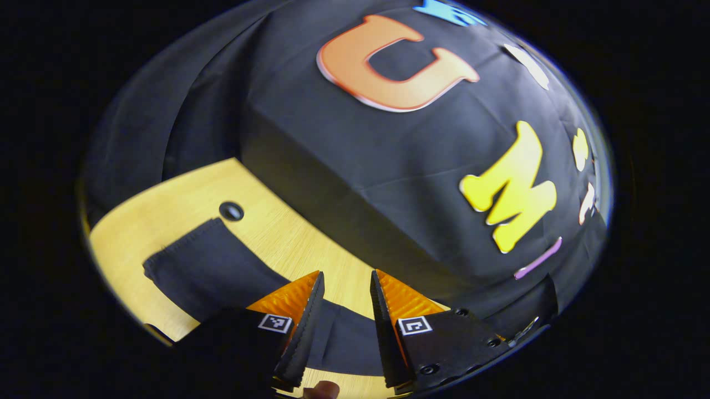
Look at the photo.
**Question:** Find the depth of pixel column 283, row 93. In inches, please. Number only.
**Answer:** 11.4

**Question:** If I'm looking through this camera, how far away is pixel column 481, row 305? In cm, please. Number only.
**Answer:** 57.5

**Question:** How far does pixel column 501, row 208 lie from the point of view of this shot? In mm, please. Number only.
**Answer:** 345

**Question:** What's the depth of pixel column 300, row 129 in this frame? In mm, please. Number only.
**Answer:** 328

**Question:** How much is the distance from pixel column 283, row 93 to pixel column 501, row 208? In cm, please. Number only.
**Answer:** 60.6

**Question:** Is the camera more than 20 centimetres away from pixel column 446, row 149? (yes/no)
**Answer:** yes

